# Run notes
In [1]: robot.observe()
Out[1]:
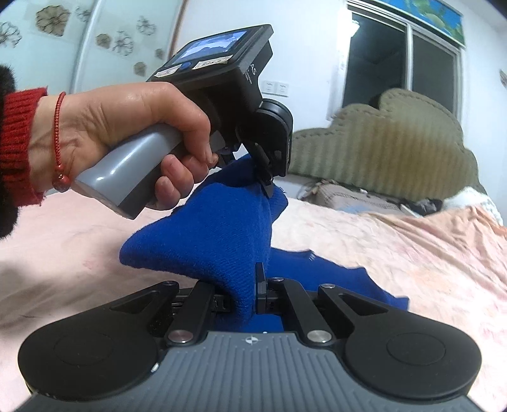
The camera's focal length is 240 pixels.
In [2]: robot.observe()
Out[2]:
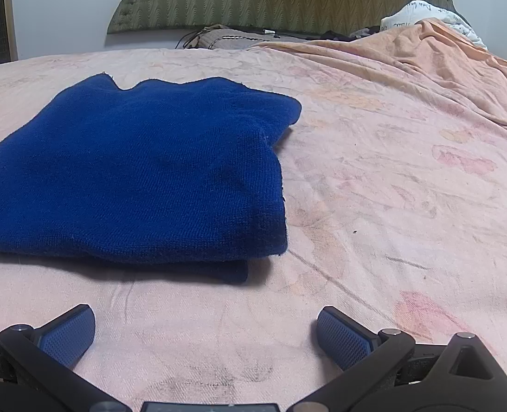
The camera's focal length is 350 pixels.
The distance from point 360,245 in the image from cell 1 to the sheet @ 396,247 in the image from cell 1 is 11 cm.
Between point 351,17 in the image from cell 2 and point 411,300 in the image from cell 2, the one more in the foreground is point 411,300 in the image from cell 2.
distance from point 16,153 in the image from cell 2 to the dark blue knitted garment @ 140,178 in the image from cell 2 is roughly 10 cm
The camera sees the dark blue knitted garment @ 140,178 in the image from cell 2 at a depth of 18 cm.
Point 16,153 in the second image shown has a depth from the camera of 20 cm.
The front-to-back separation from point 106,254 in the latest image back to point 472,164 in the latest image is 16 cm.
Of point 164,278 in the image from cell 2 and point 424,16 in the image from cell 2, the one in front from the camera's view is point 164,278 in the image from cell 2.
